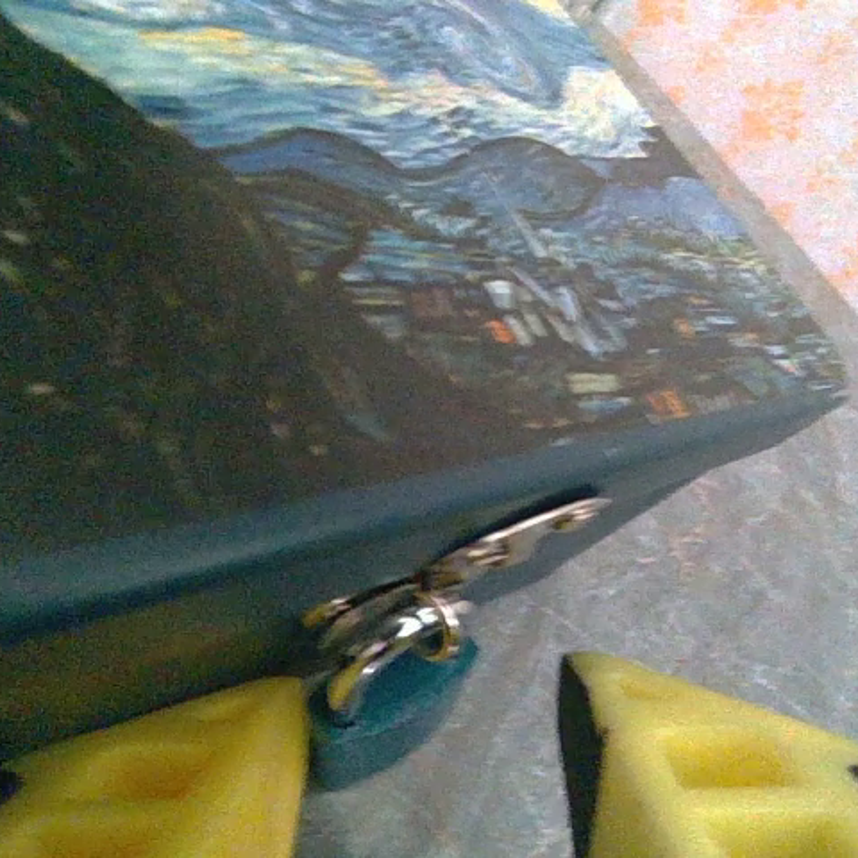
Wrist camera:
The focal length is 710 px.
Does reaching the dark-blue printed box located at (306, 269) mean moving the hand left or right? Left.
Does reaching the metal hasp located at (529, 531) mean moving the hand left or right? Right.
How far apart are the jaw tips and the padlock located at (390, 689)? 0.8cm.
